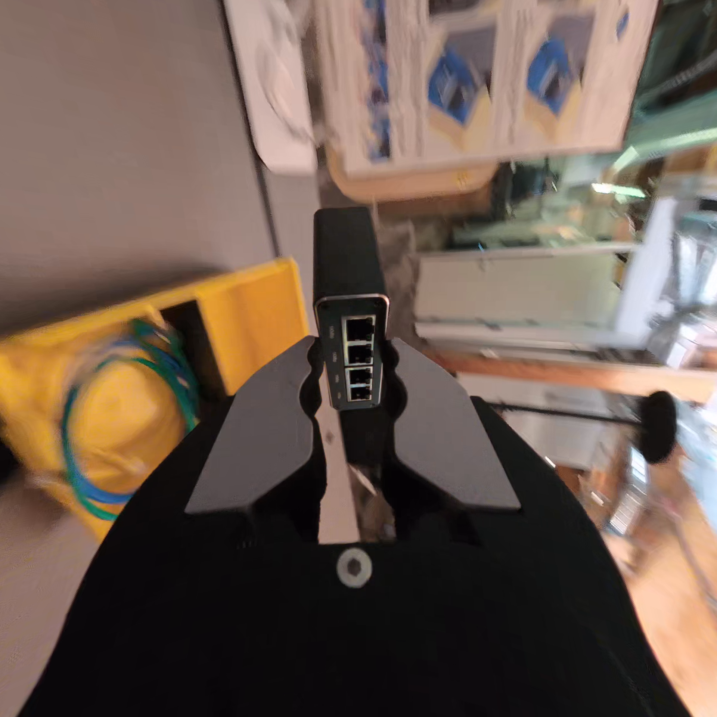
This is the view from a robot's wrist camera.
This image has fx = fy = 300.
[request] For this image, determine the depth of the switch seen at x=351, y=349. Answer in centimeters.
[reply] approx. 12.6 centimeters
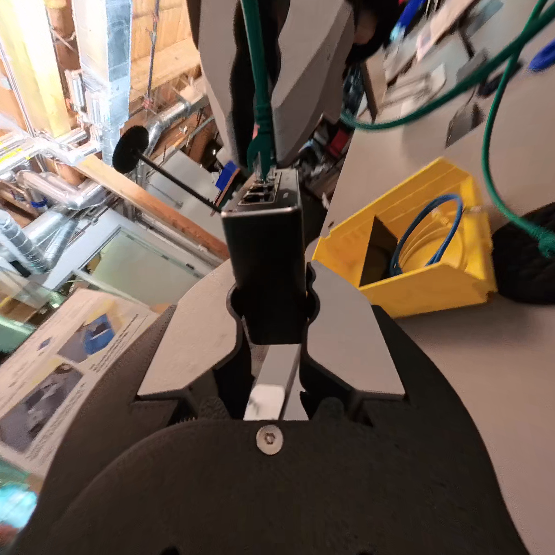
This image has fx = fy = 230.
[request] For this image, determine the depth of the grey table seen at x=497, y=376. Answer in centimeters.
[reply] approx. 23.8 centimeters
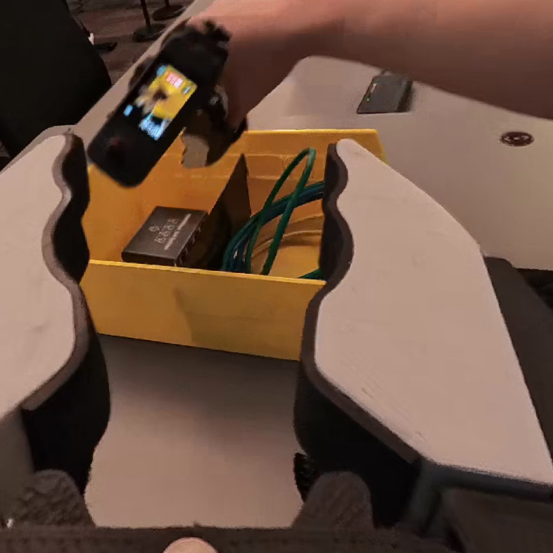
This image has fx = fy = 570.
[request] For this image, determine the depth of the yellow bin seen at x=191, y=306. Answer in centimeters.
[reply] approx. 45.4 centimeters
